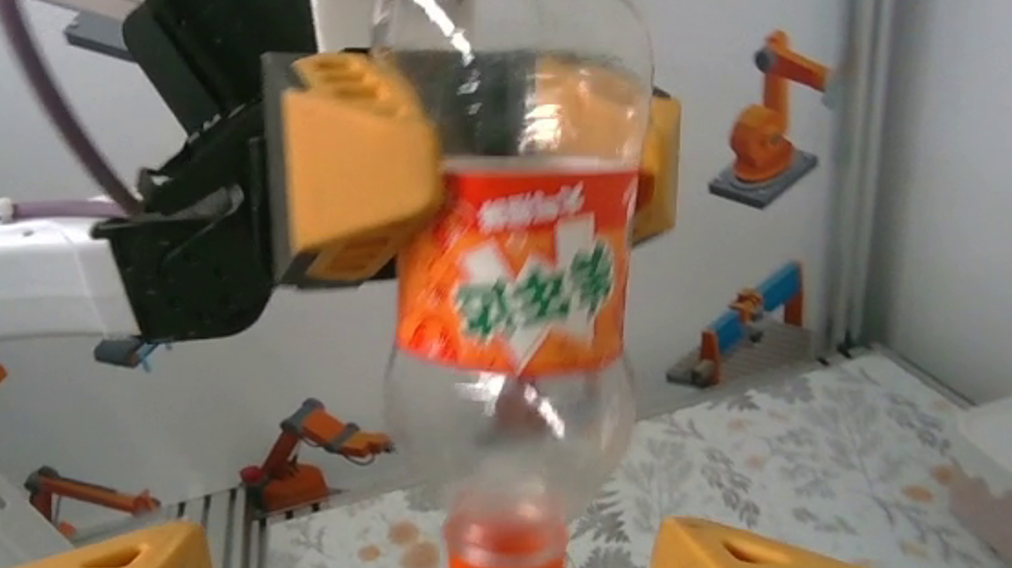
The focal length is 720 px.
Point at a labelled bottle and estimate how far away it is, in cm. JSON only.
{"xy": [521, 46], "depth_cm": 14.1}
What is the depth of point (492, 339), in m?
0.148
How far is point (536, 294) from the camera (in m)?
0.144
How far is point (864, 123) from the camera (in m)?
0.746
